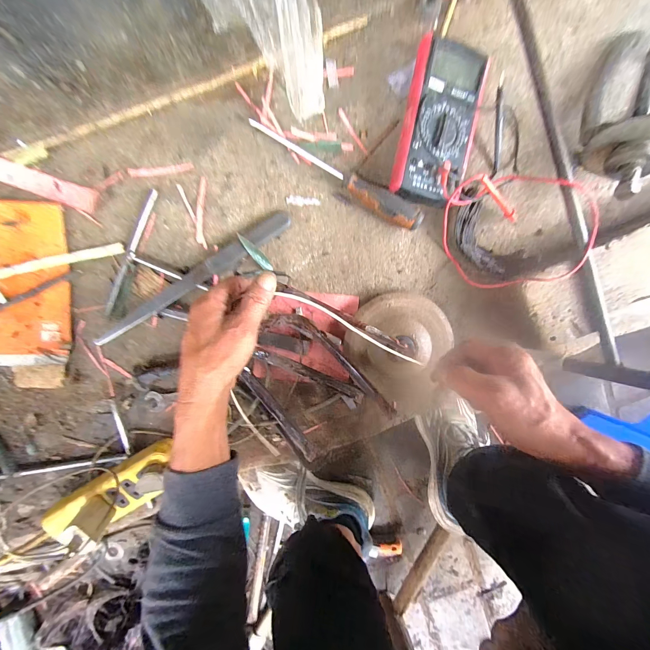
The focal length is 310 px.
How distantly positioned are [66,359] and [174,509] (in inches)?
11.12

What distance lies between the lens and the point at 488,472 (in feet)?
1.039

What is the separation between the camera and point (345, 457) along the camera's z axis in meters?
0.631

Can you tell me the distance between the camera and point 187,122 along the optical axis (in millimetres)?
401

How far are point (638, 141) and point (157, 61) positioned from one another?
0.553 metres

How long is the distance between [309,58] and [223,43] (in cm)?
11.9

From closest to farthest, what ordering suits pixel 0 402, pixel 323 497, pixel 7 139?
1. pixel 7 139
2. pixel 0 402
3. pixel 323 497

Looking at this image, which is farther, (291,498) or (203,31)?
(291,498)

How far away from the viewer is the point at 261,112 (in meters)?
0.401

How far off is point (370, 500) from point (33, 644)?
71.6 cm

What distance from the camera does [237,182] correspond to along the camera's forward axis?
0.407 m

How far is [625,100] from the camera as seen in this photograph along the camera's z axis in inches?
16.71

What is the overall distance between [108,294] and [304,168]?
1.002ft

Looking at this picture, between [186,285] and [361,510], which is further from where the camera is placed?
[361,510]

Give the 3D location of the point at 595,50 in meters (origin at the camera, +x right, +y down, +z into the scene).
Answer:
(0.359, -0.365, 0.415)

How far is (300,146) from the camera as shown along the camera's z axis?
404mm

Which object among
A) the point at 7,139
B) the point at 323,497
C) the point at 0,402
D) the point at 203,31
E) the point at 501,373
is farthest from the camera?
the point at 323,497

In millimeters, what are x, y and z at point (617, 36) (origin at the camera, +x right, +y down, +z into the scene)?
(385, -379, 411)

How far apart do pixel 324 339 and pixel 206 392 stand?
0.168 m

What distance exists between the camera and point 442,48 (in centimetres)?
36.6

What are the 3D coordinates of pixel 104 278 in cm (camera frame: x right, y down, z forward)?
(-29.1, -6.2, 41.2)

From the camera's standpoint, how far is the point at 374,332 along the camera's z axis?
352 mm

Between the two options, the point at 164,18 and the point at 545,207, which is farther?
the point at 545,207
